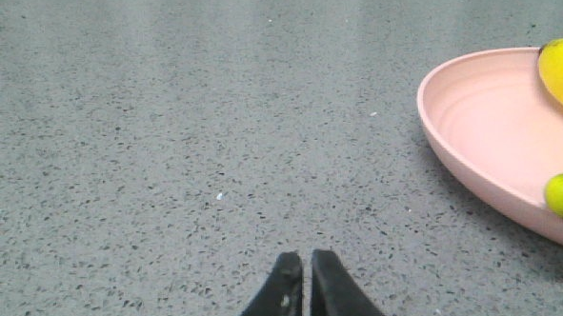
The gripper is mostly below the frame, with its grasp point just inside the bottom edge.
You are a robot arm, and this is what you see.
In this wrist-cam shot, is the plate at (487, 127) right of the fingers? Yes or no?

Yes.

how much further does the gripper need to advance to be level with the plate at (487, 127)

16.8 cm.

